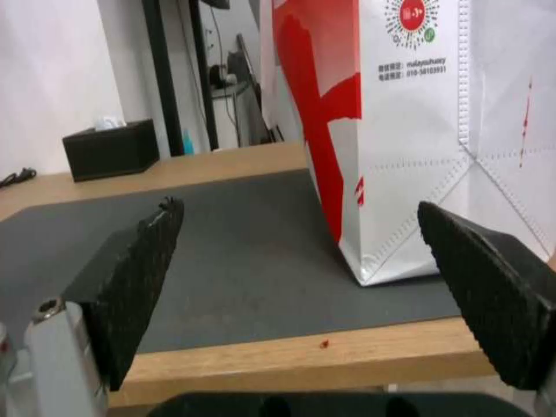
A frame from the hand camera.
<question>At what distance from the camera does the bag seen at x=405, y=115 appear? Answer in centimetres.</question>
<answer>The range from the camera to the bag seen at x=405, y=115 is 25.8 centimetres.</answer>
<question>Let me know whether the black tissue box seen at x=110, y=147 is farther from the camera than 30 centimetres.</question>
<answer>Yes.</answer>
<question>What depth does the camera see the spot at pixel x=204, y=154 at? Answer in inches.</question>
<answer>The spot at pixel x=204, y=154 is at a depth of 33.3 inches.</answer>
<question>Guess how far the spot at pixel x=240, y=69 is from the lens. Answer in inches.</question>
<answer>Seen from the camera, the spot at pixel x=240, y=69 lies at a depth of 100.6 inches.</answer>
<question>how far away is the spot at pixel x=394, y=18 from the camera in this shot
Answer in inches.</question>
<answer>Looking through the camera, the spot at pixel x=394, y=18 is about 9.7 inches away.</answer>
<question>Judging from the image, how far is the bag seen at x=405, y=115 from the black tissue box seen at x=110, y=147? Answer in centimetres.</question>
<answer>The real-world distance between the bag seen at x=405, y=115 and the black tissue box seen at x=110, y=147 is approximately 75.2 centimetres.</answer>
